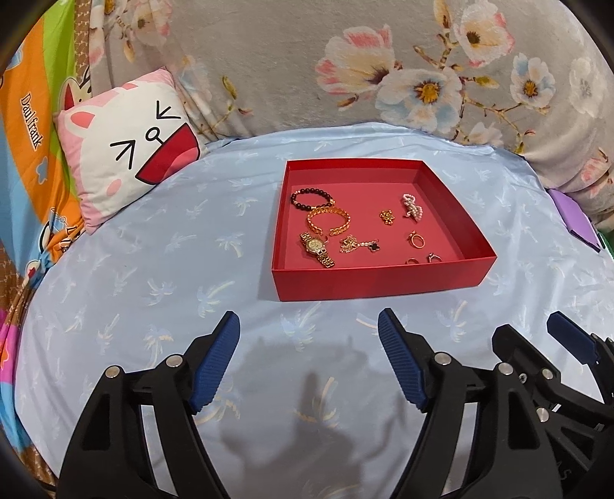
Which of these is closer to the viewer: point 494,243 or point 412,379?
A: point 494,243
B: point 412,379
B

Farther one, point 321,112 or point 264,280?
A: point 321,112
B: point 264,280
A

If I'm looking through this camera, how far away is point 480,142?
A: 471 mm
B: 287 mm
A

How far do you reckon point 494,243 is from point 334,72?
A: 467 mm
B: 815 mm
A

